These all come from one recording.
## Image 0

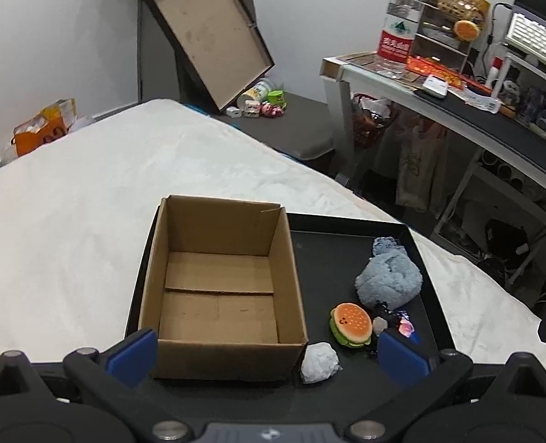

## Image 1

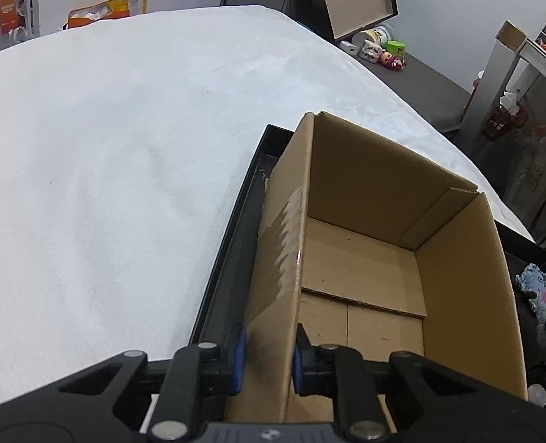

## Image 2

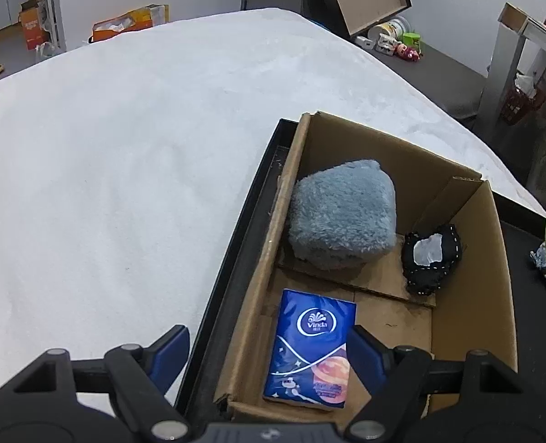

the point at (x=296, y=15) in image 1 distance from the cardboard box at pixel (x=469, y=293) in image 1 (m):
0.710
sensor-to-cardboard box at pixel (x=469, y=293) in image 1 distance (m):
0.210
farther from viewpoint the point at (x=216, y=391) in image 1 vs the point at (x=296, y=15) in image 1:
point at (x=296, y=15) in image 1
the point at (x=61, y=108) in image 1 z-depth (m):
0.317
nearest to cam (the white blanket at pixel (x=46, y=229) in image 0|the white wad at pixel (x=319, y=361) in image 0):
white wad
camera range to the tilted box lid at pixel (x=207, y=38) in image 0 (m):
0.884
